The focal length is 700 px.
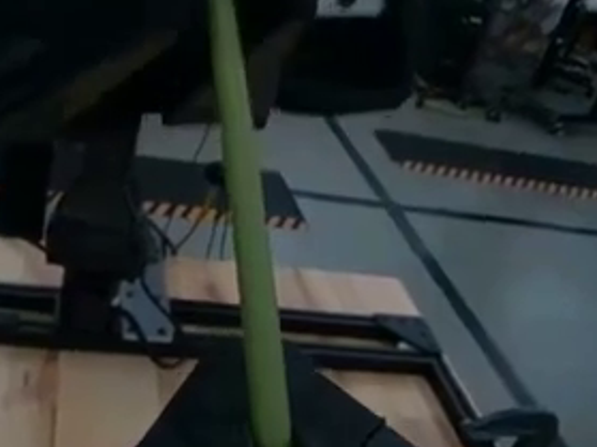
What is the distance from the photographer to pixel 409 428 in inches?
26.72

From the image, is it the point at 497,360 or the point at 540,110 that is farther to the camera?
the point at 540,110

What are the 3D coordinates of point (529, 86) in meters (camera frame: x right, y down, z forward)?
(1.370, -0.827, 4.530)

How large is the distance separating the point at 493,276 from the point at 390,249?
0.387 meters

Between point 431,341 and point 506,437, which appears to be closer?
point 506,437

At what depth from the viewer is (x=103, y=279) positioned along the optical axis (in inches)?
24.61

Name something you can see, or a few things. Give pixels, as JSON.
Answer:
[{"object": "upright green stem", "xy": [234, 178]}]

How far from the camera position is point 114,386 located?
61.1cm

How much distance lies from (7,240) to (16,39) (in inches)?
27.45

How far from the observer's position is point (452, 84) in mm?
4413

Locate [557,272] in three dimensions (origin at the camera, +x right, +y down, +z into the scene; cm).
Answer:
(98.0, 19.4, 287.7)

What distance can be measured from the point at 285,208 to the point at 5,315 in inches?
84.69

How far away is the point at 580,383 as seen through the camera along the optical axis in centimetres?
228.0

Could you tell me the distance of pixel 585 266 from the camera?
297.7 centimetres

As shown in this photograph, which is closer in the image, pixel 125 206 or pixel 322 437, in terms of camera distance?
pixel 322 437

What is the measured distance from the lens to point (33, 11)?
0.097m

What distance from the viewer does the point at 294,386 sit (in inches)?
3.39

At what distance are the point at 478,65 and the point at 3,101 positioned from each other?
4.573 metres
